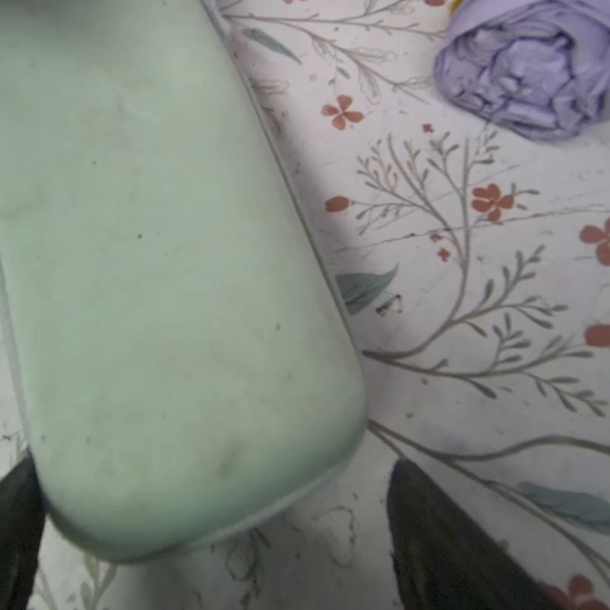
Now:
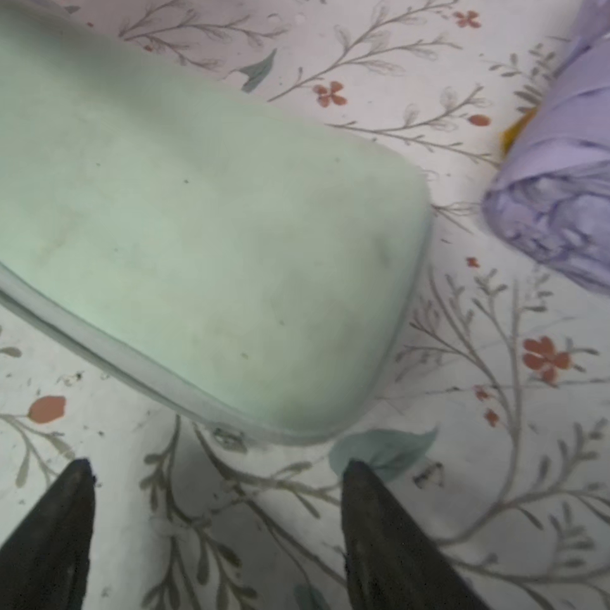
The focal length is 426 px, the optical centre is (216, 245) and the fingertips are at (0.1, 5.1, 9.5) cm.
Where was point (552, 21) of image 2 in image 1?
out of view
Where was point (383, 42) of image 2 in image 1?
out of view
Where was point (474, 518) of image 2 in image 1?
[428, 334]
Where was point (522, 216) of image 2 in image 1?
[465, 72]
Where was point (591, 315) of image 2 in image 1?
[534, 162]
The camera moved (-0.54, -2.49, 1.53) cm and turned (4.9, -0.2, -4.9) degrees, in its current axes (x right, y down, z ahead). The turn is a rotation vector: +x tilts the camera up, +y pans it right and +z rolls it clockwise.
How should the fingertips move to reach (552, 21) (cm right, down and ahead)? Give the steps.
Same point in image 1: out of view, so can't triangulate
Depth ≈ 18.8 cm
Right of the camera ≈ 14.9 cm
Down from the camera ≈ -9.3 cm
Offset = (right, down, depth) - fingertips = (14.9, -9.3, 18.8) - (0.1, 5.1, 9.5) = (14.8, -14.4, 9.3) cm
Between the fingers? no
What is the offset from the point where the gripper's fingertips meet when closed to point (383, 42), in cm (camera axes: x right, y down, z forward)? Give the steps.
Same point in image 1: out of view, so can't triangulate
Depth ≈ 18.9 cm
Right of the camera ≈ 7.4 cm
Down from the camera ≈ -8.4 cm
Offset = (right, down, depth) - fingertips = (7.4, -8.4, 18.9) - (0.1, 5.1, 9.5) = (7.3, -13.5, 9.4) cm
Between the fingers? no
